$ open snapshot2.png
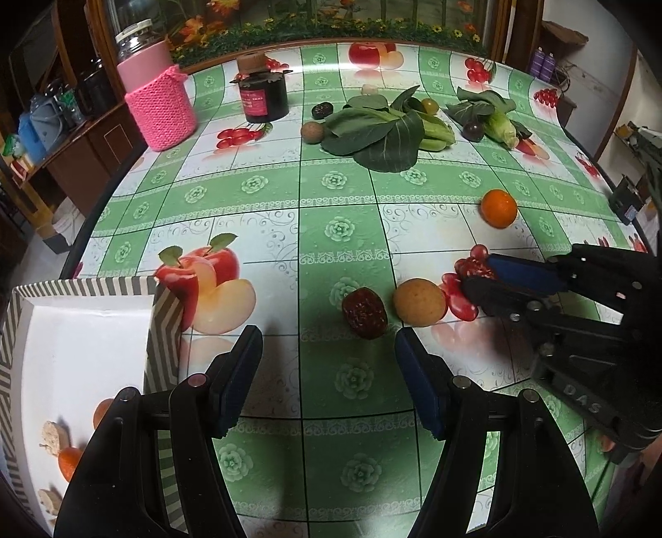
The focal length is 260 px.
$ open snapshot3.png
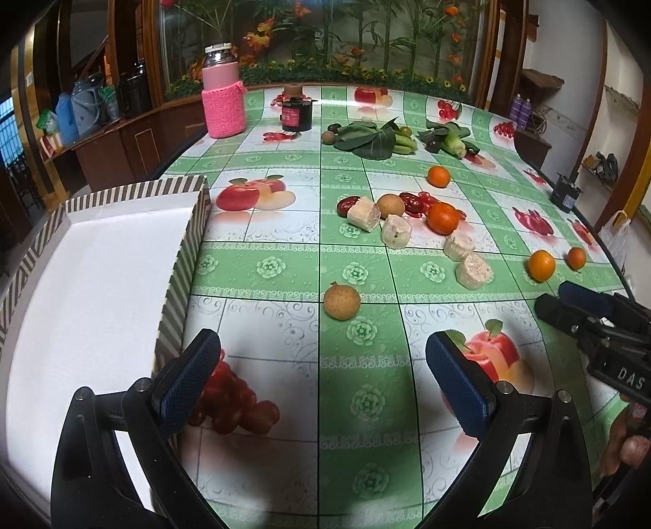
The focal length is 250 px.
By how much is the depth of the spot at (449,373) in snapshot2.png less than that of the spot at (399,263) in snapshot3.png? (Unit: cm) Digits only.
12.4
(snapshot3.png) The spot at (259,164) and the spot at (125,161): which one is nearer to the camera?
spot at (259,164)
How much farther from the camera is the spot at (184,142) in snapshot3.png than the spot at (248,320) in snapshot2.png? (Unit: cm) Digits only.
24.8
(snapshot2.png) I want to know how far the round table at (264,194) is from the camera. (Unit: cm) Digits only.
19.4
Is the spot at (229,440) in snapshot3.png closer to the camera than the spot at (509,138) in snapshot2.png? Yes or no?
Yes.
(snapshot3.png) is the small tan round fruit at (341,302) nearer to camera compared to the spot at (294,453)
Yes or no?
No.
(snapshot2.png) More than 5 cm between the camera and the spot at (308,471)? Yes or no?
Yes.
